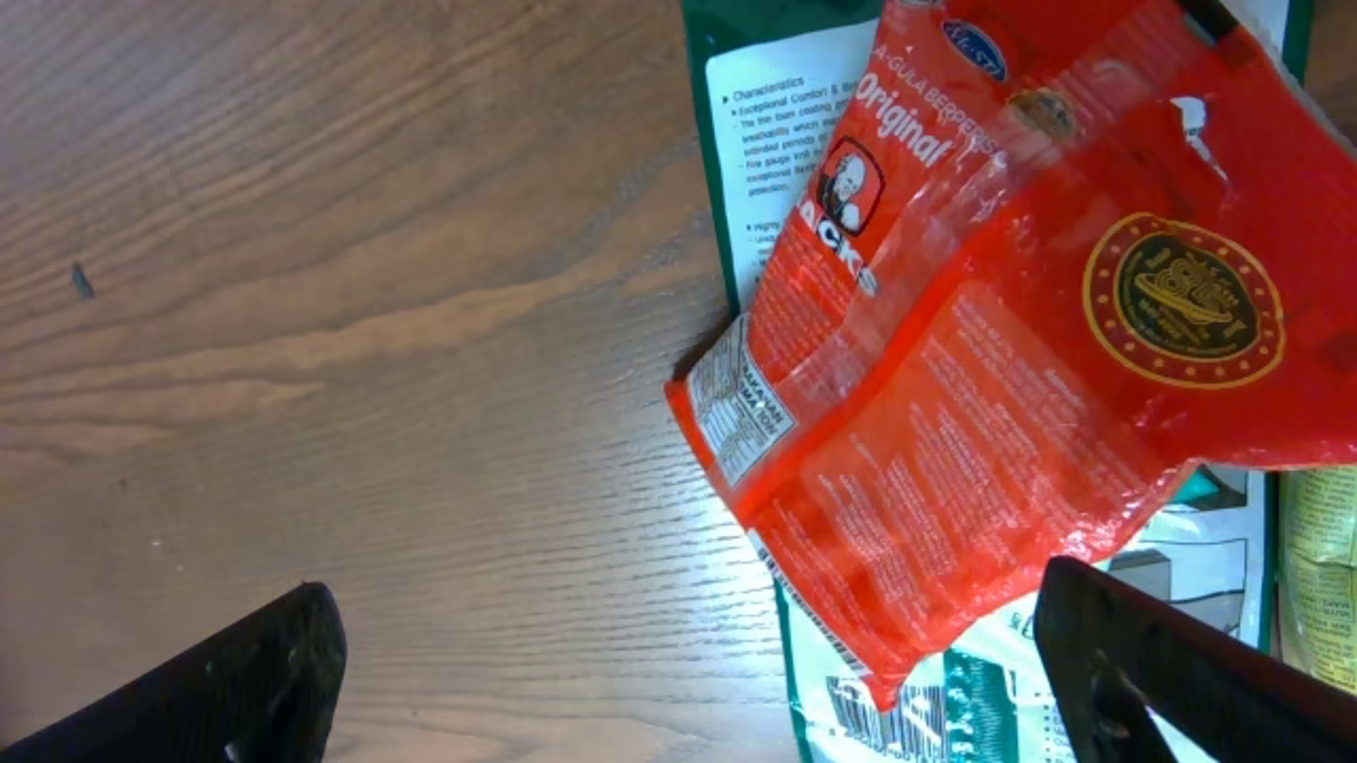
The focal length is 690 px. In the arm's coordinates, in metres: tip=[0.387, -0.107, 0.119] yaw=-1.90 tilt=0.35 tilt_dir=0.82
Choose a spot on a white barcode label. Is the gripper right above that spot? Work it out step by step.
White barcode label: at (743, 414)
Where the gripper would land: (768, 448)
Error right in the image ~ -0.008 m
Error up in the image ~ 0.006 m
Image right, in the arm's axes = (cos(yaw), sin(yaw)) = (cos(-1.90), sin(-1.90)) = (-0.323, -0.946)
Image up, in the arm's axes = (-sin(yaw), cos(yaw)) = (0.946, -0.323)
Move = error right * image right + error up * image up = -0.008 * (-0.323, -0.946) + 0.006 * (0.946, -0.323) = (0.008, 0.006) m
Target = tip + move = (0.387, -0.107) + (0.008, 0.006) = (0.395, -0.101) m
Length of the move = sqrt(0.008**2 + 0.006**2) = 0.010 m
Lined up (within 0.02 m)? 0.010 < 0.02, so yes
